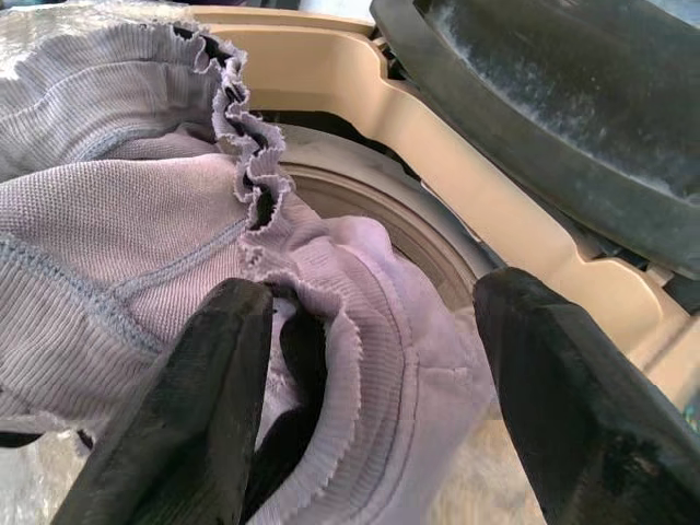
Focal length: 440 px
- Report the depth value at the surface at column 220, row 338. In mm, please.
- 70 millimeters
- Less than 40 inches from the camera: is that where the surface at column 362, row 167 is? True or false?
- True
